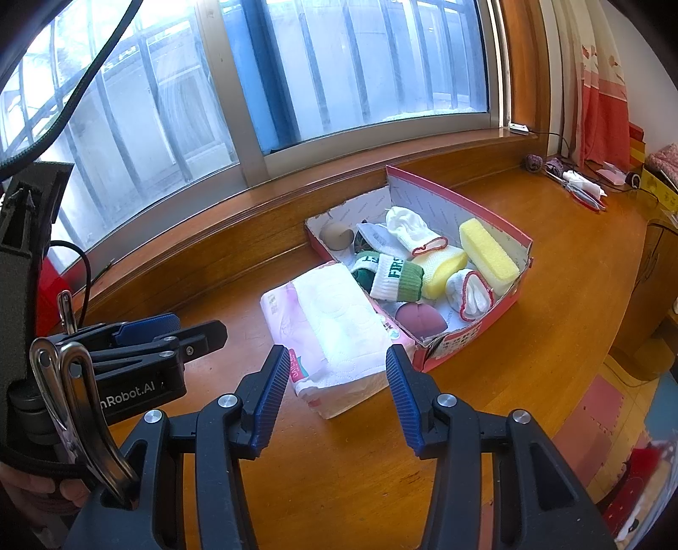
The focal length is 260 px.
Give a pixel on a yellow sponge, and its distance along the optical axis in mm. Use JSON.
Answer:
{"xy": [489, 255], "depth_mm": 239}

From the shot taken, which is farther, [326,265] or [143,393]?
[326,265]

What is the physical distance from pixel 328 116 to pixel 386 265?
47.1 cm

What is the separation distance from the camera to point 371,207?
428 millimetres

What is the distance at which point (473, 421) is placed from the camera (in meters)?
0.064

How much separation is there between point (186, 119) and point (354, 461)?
632 mm

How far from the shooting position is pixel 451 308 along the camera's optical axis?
27.7 centimetres

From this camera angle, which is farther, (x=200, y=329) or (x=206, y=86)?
(x=206, y=86)

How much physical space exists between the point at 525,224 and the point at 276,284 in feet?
1.412

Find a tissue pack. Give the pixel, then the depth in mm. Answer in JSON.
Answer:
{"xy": [334, 334], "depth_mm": 207}

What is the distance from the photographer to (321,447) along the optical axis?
197 millimetres

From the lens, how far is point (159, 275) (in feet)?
1.103

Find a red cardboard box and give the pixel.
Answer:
[491,321]

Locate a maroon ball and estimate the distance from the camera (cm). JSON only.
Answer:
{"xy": [421, 317], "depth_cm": 24.2}

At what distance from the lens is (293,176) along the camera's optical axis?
1.383 feet

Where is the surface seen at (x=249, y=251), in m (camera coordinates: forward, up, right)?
(0.389, 0.051, -0.141)

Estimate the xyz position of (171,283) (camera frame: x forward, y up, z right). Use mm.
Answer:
(353, 1, -267)

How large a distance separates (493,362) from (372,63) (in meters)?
0.683

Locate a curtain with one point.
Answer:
[601, 97]

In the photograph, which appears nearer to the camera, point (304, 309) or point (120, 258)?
point (304, 309)

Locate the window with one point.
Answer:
[339, 63]

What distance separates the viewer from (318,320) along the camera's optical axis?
0.711 ft

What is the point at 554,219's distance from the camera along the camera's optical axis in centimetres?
36.4
